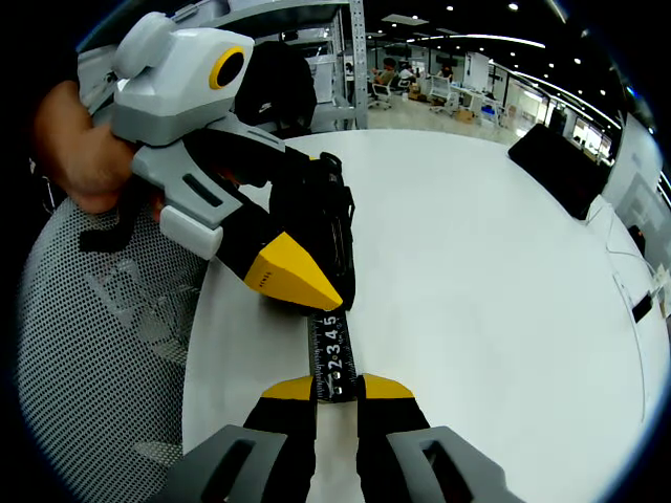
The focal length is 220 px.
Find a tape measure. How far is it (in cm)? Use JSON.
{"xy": [331, 358], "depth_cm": 11.5}
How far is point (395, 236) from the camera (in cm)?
20.4
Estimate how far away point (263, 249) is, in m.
0.100
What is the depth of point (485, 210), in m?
0.226
